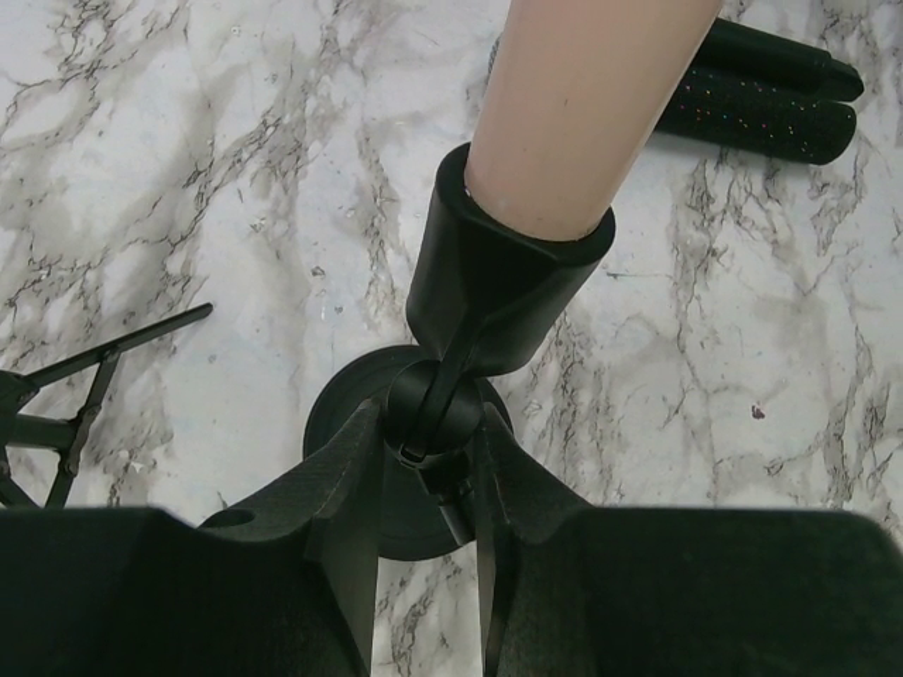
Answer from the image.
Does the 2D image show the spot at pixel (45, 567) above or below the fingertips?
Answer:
In the 2D image, the spot at pixel (45, 567) is below the fingertips.
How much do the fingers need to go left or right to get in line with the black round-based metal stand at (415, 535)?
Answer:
0.014 metres to the left, more or less.
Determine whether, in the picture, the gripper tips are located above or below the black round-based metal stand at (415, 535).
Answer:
In the picture, the gripper tips are above the black round-based metal stand at (415, 535).
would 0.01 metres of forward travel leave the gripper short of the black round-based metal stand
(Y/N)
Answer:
Y
